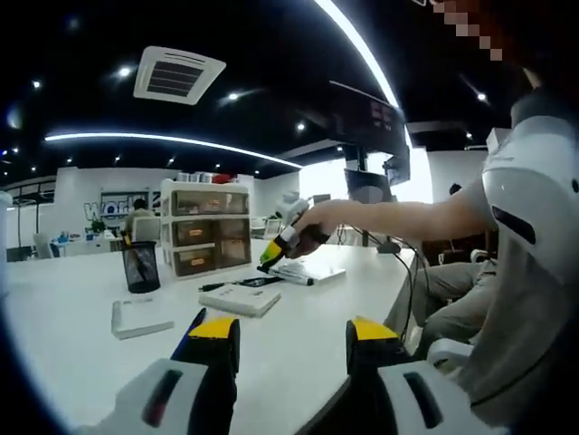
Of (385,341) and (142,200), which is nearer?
(385,341)

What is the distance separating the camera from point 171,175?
4737mm

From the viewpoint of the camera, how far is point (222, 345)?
76 mm

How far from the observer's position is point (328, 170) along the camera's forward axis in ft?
17.152

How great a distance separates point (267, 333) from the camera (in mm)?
197

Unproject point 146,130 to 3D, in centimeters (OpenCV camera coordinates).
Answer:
(-290.4, -191.4, 254.8)

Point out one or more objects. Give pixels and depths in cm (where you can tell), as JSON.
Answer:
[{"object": "closed white notebook", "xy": [312, 272], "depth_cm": 40.7}, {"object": "black mesh pen cup", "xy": [141, 266]}, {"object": "flat white box", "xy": [241, 300], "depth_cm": 26.4}, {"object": "pens", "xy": [271, 280], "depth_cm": 38.6}, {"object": "smaller white case", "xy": [140, 317], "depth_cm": 17.3}]

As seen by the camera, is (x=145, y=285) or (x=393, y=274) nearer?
(x=145, y=285)

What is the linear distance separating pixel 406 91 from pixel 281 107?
7.233 ft

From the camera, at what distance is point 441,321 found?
0.422 meters

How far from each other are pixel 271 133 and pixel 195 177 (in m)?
2.832

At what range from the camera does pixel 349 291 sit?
0.318m

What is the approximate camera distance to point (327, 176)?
5269 millimetres

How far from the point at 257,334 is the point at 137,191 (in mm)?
5732

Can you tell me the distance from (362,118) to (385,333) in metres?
1.053

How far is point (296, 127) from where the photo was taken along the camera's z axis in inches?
144.82

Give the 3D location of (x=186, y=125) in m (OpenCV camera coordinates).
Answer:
(-2.069, -1.990, 2.891)
